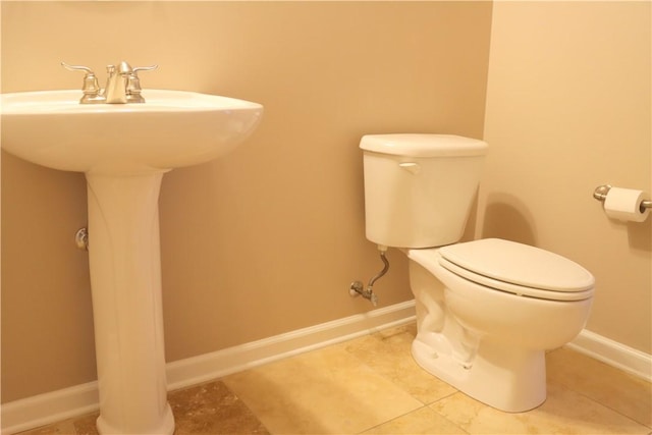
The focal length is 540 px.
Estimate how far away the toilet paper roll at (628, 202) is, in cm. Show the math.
Edge pixels: (604, 210), (648, 210)
Physical size ≈ 13.4 cm
Size in the image = 648 − 604 = 44 px
Distance = focal length × physical size ÷ size in the image = 540 × 13.4 ÷ 44 = 164.5 cm
